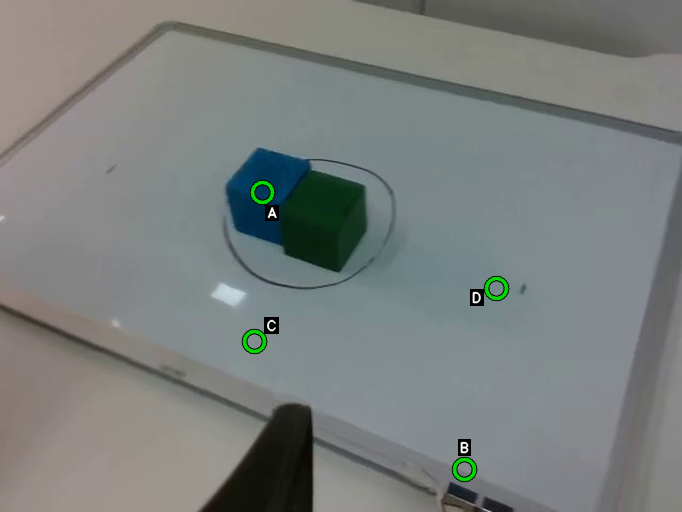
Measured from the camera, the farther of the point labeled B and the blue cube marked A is the blue cube marked A.
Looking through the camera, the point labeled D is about 47.9 cm away.
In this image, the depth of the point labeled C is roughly 46.0 cm.
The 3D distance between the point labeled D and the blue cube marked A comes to 18.7 cm.
